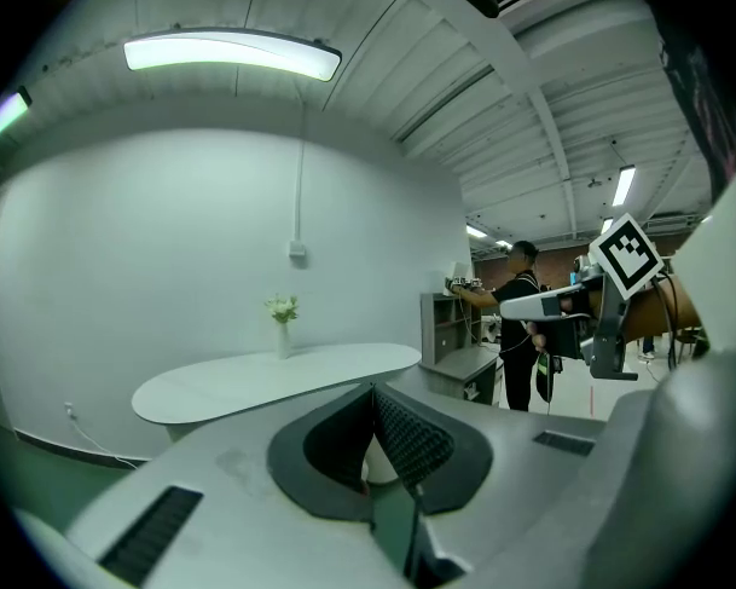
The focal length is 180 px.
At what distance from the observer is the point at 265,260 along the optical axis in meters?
0.89

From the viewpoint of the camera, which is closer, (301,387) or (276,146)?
(301,387)

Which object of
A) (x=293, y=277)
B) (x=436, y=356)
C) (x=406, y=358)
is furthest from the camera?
(x=436, y=356)

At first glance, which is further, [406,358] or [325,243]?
[325,243]

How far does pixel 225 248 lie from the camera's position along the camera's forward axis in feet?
2.58

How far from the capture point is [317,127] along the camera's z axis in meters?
1.03

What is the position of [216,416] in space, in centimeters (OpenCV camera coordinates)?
(-36.9, 29.9, 31.9)

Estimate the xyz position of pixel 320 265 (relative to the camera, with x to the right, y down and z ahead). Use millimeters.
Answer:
(-279, -172, 1053)

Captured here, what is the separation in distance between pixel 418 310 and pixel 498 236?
4.49 meters

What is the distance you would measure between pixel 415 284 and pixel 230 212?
133.9cm

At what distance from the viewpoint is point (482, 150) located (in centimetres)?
146.2

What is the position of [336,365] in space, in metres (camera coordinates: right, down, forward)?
(-0.128, 0.291, 0.710)

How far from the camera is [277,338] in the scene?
0.79 metres

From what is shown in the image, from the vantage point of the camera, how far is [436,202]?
5.429 ft

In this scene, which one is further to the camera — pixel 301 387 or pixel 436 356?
pixel 436 356

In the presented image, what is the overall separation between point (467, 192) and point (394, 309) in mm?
2375

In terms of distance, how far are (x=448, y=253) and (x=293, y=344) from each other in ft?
5.22

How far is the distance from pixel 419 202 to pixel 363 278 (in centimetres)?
94.5

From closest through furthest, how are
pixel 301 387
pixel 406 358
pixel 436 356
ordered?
pixel 301 387
pixel 406 358
pixel 436 356

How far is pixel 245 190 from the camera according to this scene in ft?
2.71

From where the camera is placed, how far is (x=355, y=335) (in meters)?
1.15

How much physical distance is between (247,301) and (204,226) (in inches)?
18.09

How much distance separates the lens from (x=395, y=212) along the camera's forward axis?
136.3 centimetres
